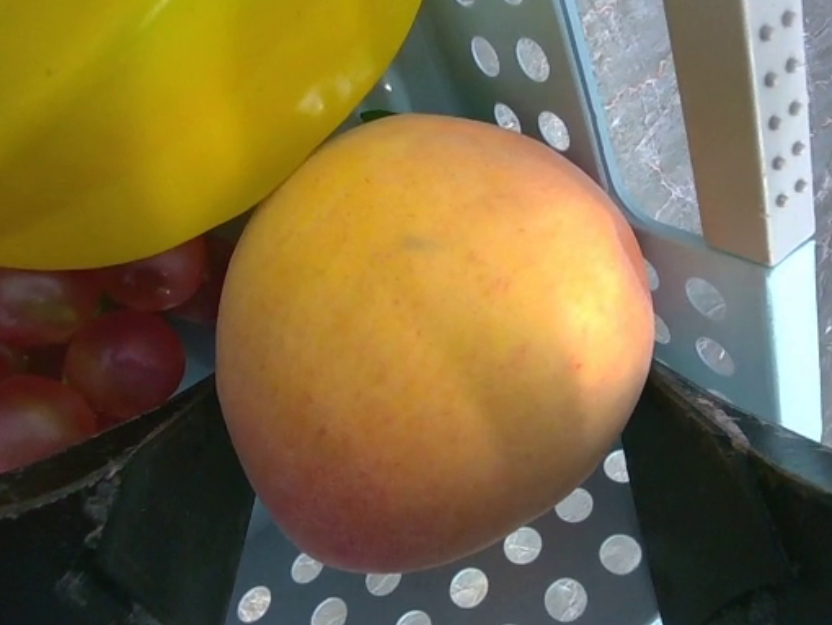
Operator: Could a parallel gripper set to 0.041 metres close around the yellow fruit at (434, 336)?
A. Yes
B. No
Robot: B. No
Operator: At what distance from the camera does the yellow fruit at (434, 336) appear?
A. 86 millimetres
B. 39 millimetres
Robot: A. 86 millimetres
